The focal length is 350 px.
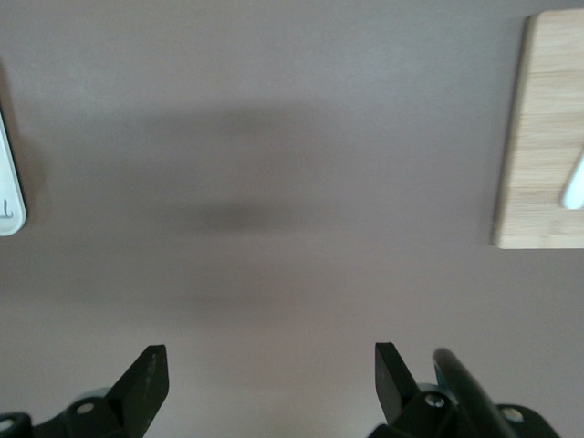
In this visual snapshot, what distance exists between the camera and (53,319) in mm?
485

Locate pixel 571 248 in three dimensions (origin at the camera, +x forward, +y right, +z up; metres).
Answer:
(0.392, 0.311, -0.032)

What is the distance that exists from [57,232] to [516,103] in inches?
21.46

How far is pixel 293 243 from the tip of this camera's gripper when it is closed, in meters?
0.262

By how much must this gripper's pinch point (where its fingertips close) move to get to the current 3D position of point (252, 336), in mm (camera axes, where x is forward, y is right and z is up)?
(309, -45, -96)

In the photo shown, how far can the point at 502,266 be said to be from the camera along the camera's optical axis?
41.8 cm

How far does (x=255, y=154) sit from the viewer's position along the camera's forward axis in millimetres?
391

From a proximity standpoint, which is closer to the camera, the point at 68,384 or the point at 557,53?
the point at 557,53

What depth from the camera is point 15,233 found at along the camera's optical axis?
44.4 centimetres

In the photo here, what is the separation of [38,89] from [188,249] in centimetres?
23.8

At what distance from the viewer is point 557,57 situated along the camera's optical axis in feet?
1.084

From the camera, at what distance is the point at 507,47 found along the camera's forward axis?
0.341 m

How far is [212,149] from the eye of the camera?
1.287 feet

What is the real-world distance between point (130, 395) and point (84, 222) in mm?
381

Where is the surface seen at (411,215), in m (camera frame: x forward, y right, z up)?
(0.403, 0.135, 0.005)

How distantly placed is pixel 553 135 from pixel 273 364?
428 millimetres

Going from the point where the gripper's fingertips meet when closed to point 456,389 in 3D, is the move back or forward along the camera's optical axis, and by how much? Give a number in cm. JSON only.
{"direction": "back", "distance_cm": 5.9}

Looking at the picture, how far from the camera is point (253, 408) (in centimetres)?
51.6

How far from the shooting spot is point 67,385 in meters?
0.525

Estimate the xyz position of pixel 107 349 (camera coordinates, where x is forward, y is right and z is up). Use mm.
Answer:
(496, -265, -182)

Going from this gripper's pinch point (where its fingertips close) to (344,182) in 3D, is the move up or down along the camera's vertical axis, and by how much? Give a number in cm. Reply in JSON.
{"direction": "up", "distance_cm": 10.2}

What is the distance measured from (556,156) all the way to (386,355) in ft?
1.130

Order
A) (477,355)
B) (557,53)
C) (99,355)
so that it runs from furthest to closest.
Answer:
1. (99,355)
2. (477,355)
3. (557,53)

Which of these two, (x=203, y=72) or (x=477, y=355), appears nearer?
(x=203, y=72)

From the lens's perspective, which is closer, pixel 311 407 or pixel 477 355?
pixel 477 355

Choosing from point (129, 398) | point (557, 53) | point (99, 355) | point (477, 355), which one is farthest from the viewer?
point (99, 355)

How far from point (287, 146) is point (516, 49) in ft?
0.801
